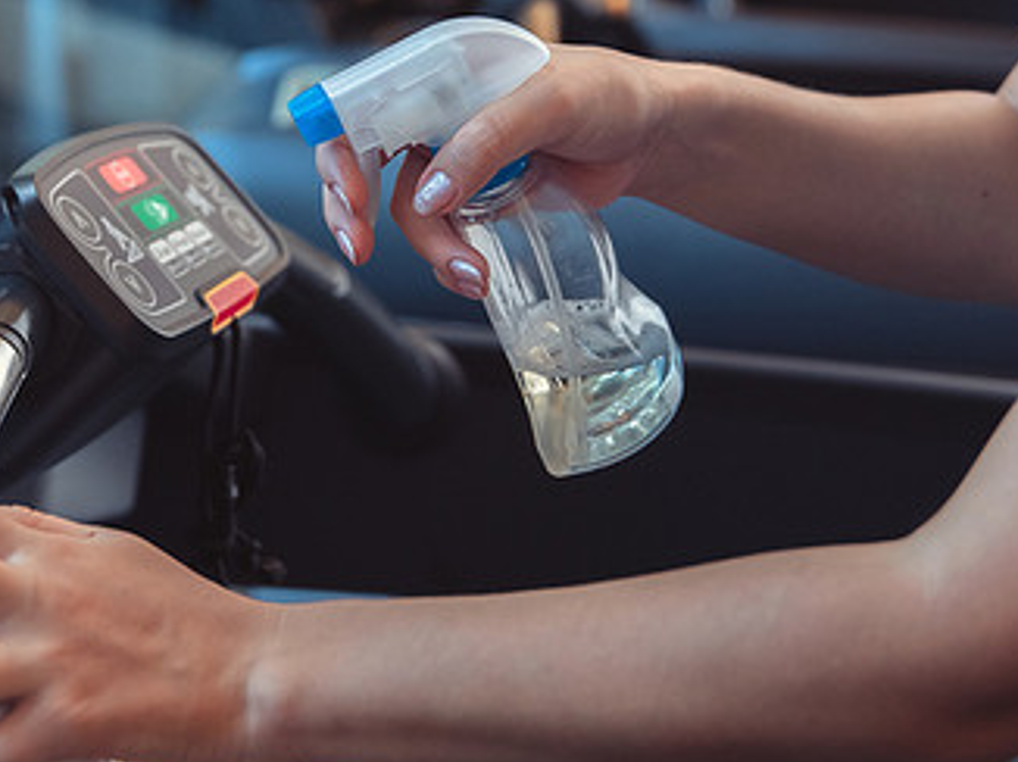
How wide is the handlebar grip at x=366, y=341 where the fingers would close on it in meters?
0.037
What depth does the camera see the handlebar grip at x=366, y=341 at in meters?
1.334
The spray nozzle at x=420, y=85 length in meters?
0.103
